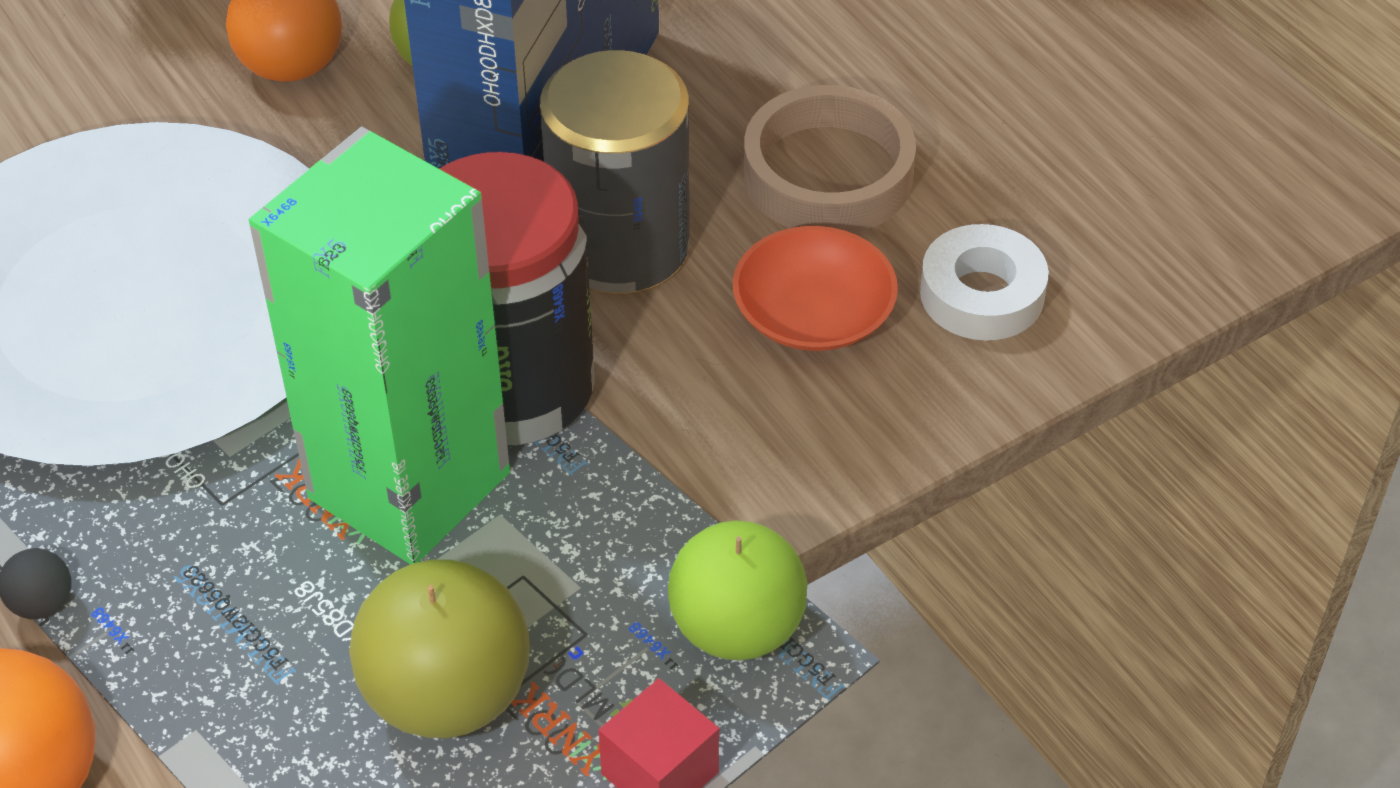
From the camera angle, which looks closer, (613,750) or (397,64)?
(613,750)

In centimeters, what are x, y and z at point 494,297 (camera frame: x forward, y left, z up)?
(105.8, 9.4, 4.4)

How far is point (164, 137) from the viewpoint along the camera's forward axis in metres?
1.26

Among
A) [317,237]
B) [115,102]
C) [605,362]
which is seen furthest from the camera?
[115,102]

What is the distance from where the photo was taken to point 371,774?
102.3 cm

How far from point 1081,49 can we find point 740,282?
0.929 ft

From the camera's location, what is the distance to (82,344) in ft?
3.88

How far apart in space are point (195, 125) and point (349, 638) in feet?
1.14

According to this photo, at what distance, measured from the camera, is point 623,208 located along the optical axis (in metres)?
1.16

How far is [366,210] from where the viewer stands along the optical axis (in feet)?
3.20

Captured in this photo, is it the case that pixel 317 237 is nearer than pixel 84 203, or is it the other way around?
pixel 317 237

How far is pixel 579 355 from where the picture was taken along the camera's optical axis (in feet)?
3.67

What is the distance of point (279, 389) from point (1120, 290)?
0.44 metres

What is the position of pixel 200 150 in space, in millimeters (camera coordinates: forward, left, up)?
(1259, 272, 132)

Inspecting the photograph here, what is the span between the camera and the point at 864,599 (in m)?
2.12

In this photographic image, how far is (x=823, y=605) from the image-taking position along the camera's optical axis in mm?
2114

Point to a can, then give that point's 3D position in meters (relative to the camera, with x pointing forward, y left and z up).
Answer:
(623, 163), at (1.135, 0.038, 0.113)

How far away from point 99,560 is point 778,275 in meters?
0.37
